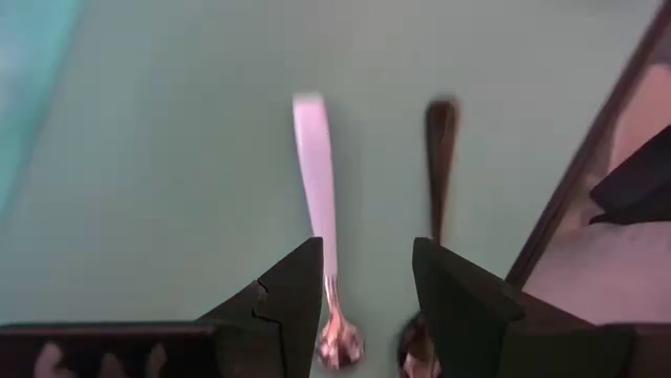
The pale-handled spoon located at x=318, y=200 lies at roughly 16.4 centimetres from the camera.
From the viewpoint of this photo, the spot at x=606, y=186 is 19.9 centimetres away.
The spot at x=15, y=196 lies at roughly 14.4 centimetres from the camera.
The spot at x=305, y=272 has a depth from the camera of 7.9 centimetres.
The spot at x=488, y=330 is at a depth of 6.3 centimetres.
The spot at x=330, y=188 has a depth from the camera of 16.4 centimetres.
